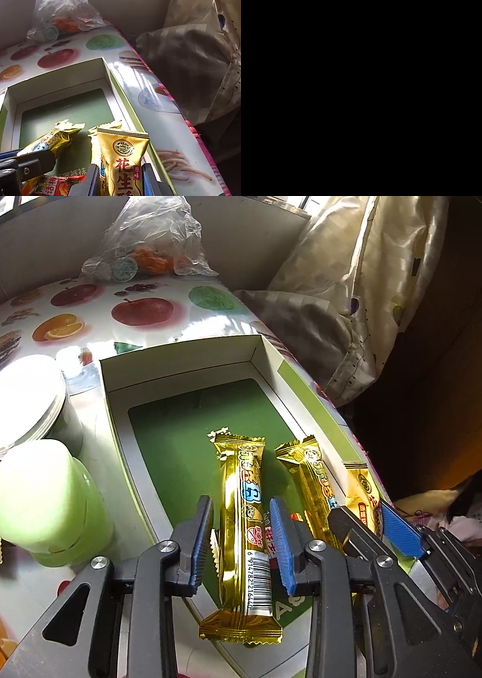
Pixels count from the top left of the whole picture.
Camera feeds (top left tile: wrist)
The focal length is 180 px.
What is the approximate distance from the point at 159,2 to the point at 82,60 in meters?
0.45

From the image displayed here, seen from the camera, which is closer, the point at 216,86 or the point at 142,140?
the point at 142,140

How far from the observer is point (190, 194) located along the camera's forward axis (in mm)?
123

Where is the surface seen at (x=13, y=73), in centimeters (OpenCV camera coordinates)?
(-23.7, -6.3, 33.7)

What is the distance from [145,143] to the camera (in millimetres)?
120

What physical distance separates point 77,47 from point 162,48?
280mm

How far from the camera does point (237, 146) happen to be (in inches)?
19.99

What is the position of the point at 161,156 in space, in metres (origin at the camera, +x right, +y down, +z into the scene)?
(0.039, 0.054, 0.156)

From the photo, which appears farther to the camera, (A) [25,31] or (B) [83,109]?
(A) [25,31]

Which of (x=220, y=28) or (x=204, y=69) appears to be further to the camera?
(x=204, y=69)

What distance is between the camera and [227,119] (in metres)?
0.48

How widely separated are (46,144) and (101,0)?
1.808ft

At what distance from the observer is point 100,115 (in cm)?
20.4

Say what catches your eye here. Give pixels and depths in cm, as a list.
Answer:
- red packet (56,186): 12.3 cm
- gold peanut-crisp packet (123,180): 9.6 cm

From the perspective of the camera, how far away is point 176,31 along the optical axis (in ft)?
1.65

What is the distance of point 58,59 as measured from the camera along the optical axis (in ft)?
1.13

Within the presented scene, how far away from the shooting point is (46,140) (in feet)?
0.48

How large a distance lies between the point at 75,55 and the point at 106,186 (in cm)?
30.1
